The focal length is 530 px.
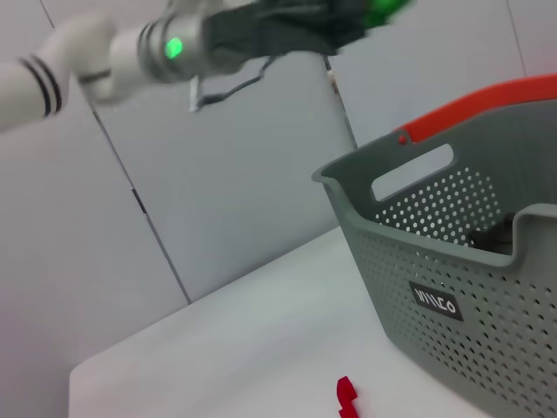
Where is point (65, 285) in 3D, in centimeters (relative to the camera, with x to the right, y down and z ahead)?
(-33.6, 11.4, 81.8)

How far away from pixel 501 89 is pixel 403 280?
0.272m

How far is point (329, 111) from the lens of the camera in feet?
3.068

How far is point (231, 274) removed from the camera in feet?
2.984

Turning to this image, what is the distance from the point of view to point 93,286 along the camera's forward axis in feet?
2.729

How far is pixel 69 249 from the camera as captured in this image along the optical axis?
0.814 meters

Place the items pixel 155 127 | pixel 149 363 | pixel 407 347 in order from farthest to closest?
pixel 155 127 > pixel 149 363 > pixel 407 347

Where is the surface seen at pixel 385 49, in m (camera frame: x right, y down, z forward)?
(0.148, -0.236, 0.772)

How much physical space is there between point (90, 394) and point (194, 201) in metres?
0.326

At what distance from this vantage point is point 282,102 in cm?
90.3

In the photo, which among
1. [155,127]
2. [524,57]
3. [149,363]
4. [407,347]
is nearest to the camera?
[407,347]

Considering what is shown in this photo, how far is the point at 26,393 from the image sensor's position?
2.678 ft

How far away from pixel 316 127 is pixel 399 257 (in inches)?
21.53

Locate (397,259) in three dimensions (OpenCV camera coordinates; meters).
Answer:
(0.090, 0.039, 0.422)

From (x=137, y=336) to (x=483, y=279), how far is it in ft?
2.093

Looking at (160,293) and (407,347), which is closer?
(407,347)

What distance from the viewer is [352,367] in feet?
1.775

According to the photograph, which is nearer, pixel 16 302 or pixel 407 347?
pixel 407 347

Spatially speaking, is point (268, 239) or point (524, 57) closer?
point (524, 57)

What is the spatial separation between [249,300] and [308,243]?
0.178m

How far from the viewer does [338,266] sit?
2.576ft

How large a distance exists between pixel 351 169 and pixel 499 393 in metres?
0.256

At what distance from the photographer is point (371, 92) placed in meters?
0.851
